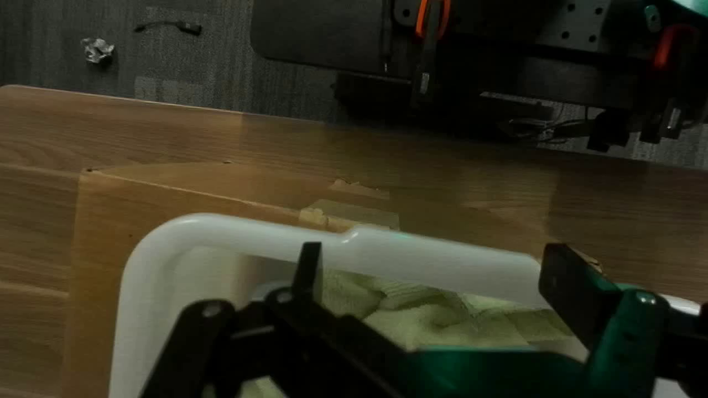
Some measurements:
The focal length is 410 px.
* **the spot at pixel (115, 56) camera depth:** 126.6 cm
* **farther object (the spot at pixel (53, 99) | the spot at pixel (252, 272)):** The spot at pixel (53, 99)
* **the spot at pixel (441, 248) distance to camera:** 17.5 cm
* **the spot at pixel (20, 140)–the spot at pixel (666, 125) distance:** 76.6 cm
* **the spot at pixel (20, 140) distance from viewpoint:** 55.6 cm
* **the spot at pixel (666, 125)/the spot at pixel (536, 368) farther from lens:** The spot at pixel (666, 125)
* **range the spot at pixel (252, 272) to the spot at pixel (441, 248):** 14.2 cm
